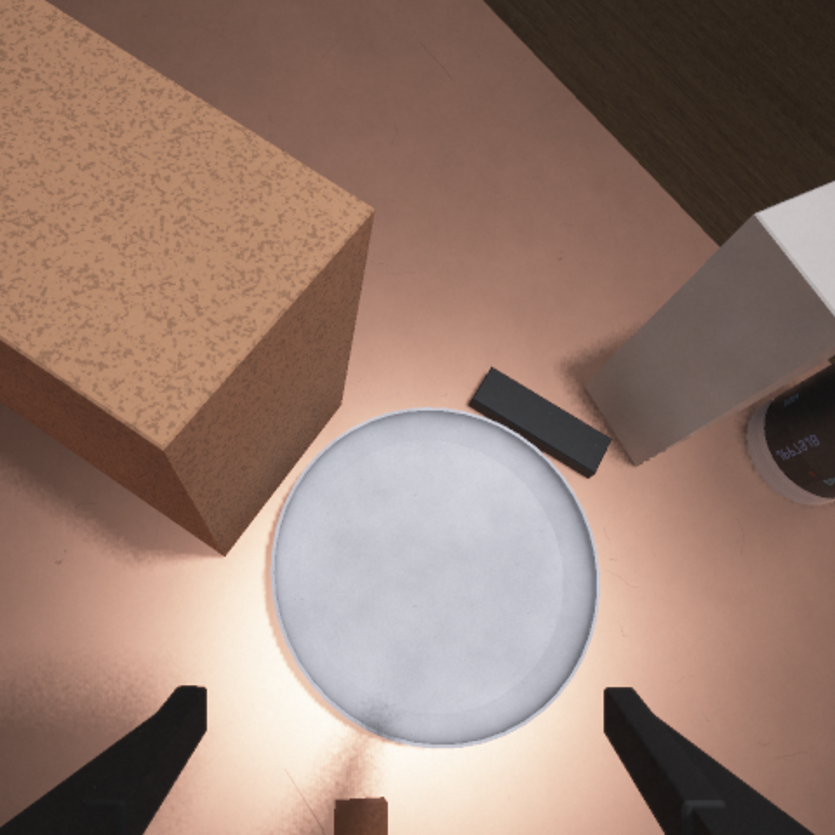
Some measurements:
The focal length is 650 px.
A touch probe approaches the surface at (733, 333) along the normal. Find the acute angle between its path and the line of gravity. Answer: 90 deg
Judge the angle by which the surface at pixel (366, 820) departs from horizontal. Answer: 0 deg
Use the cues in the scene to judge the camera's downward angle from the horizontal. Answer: 66 deg
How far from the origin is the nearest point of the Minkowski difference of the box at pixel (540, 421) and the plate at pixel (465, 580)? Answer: 0.9 cm
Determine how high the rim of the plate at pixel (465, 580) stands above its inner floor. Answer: 1.4 cm
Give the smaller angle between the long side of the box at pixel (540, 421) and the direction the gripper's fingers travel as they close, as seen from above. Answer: 30 deg
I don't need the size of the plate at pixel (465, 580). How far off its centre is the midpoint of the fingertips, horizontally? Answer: 6.7 cm
